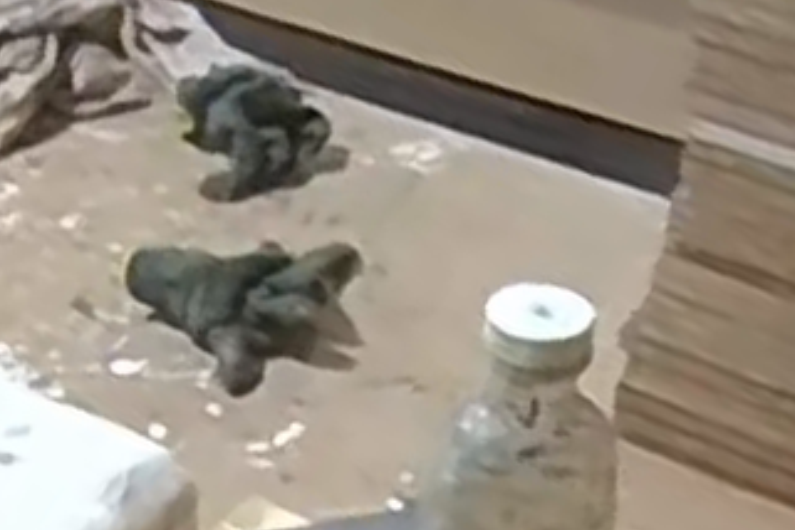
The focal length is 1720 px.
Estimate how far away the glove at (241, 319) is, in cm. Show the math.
Opposite edges: (124, 277), (359, 270)
Actual size ~ 15.0 cm
Size in the image = sqrt((359 - 124)**2 + (277 - 270)**2) = 235 px
Depth = focal length * actual size / size in the image = 1720 * 15.0 / 235 = 109.8 cm
